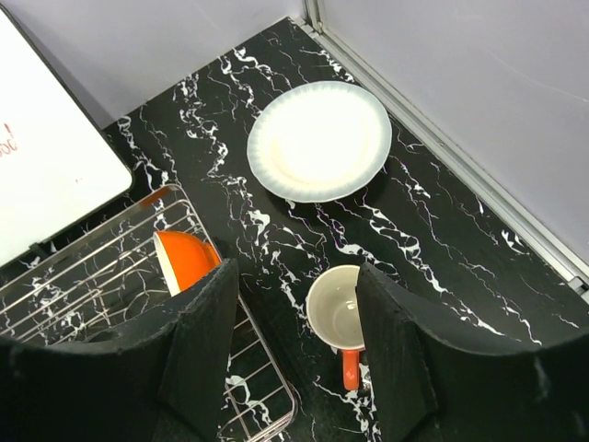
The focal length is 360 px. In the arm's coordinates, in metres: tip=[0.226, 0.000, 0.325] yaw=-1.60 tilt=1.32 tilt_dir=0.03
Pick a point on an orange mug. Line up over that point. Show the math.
Orange mug: pixel (336, 318)
Where the gripper would land: (349, 340)
Error right in the picture ≈ -0.014 m
Error up in the picture ≈ 0.026 m
Picture right, in the arm's axes = (cos(yaw), sin(yaw)) = (cos(-1.60), sin(-1.60)) = (-0.029, -1.000)
Picture up, in the arm's axes = (-sin(yaw), cos(yaw)) = (1.000, -0.029)
Move = error right × picture right + error up × picture up = -0.014 × (-0.029, -1.000) + 0.026 × (1.000, -0.029) = (0.026, 0.013) m
Goal = tip + move = (0.226, 0.000) + (0.026, 0.013) = (0.252, 0.013) m
Distance to move = √(0.026² + 0.013²) = 0.029 m
Lined up already (within 0.02 m)? 0.029 ≥ 0.02, so no
